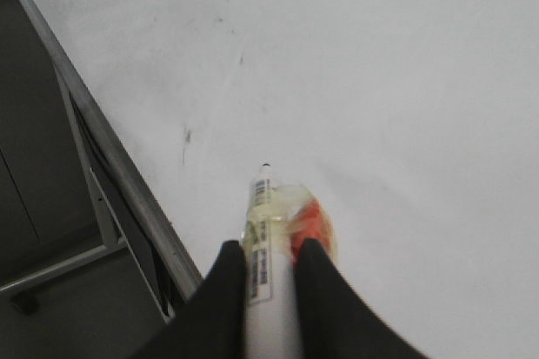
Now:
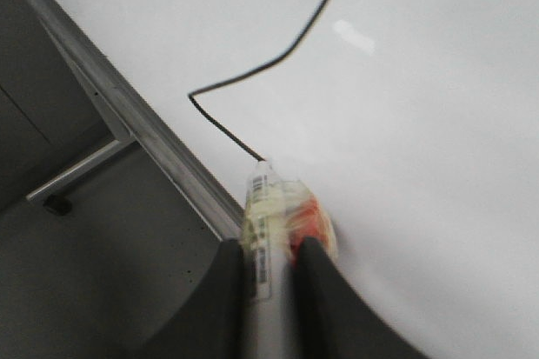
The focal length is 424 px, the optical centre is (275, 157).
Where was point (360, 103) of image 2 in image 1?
hidden
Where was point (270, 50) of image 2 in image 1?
hidden
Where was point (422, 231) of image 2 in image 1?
out of view
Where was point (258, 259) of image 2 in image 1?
moved
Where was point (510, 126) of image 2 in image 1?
out of view
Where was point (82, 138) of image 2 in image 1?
[70, 238]
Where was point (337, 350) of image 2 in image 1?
on the gripper
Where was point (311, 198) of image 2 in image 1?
moved
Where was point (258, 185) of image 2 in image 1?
moved
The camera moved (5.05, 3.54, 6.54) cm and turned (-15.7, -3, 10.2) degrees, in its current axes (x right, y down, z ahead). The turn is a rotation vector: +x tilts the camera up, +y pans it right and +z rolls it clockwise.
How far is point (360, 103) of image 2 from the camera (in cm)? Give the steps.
Match in image 1: hidden, so can't triangulate
Estimated depth ≈ 16.2 cm
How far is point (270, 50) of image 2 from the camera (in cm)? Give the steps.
Match in image 1: hidden, so can't triangulate
Estimated depth ≈ 18.6 cm
